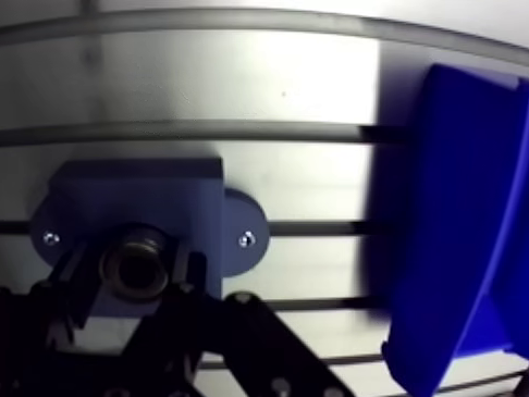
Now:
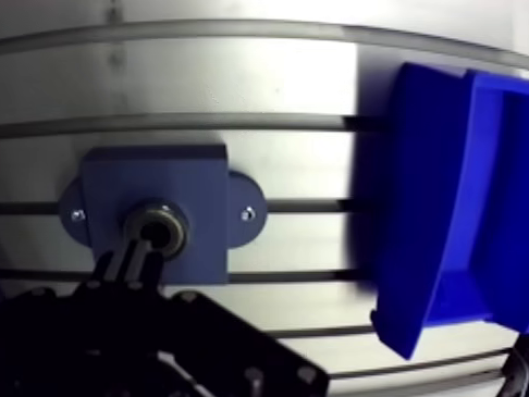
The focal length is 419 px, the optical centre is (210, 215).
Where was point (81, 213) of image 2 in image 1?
[54, 235]
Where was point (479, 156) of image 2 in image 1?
hidden
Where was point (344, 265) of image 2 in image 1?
[354, 293]
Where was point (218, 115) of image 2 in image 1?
[212, 124]
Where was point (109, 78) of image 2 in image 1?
[83, 80]
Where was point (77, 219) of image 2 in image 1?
[50, 241]
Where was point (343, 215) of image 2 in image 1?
[356, 239]
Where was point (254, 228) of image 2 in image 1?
[253, 256]
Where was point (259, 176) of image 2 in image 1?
[260, 195]
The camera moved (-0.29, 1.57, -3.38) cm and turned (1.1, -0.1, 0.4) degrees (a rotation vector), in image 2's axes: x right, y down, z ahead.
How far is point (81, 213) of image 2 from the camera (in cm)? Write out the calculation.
In image 1: (54, 235)
Lens distortion: too large to triangulate
Depth by eye ~ 23.2 cm
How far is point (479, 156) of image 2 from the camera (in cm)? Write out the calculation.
In image 1: hidden, so can't triangulate
Depth by eye ~ 22.1 cm
